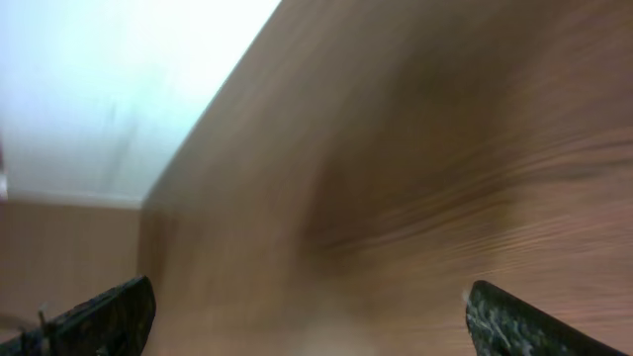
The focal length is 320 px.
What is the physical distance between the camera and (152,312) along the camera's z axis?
0.309 ft

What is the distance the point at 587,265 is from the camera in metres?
0.177

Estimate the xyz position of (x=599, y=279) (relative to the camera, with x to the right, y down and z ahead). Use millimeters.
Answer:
(155, 55, 172)

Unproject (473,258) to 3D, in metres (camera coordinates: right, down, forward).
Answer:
(0.113, 0.057, 0.226)

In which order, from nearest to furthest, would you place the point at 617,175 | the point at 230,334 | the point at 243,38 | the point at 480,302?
1. the point at 480,302
2. the point at 617,175
3. the point at 230,334
4. the point at 243,38

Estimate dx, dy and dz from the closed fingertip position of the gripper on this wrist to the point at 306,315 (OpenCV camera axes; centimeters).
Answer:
(-0.8, 11.9, 26.2)

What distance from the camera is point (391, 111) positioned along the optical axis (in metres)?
0.304

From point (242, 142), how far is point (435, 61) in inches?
14.19

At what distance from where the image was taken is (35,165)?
86.0 centimetres

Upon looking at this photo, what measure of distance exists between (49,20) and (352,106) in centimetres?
50.3

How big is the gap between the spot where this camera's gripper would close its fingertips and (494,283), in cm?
17.2

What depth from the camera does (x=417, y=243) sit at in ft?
0.859

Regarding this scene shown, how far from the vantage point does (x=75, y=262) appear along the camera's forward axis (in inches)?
37.84

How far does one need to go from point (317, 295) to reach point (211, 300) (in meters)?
0.294

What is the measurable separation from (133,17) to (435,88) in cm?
49.2

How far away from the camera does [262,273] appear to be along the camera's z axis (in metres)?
0.440

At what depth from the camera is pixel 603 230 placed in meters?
0.174

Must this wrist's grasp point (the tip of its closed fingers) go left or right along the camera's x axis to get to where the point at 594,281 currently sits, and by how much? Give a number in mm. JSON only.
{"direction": "right", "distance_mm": 154}

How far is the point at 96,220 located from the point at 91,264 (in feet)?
0.475

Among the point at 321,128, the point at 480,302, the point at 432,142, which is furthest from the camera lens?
the point at 321,128

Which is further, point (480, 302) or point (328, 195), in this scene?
point (328, 195)

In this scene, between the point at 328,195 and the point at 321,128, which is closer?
the point at 328,195

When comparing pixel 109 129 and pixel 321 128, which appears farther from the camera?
pixel 109 129

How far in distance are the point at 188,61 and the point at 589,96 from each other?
0.602m

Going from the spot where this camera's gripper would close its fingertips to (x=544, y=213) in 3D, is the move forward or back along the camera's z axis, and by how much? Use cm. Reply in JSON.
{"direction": "forward", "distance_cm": 10.1}

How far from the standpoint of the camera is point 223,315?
0.516 m

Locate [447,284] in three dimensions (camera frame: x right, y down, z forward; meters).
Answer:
(0.099, 0.079, 0.238)
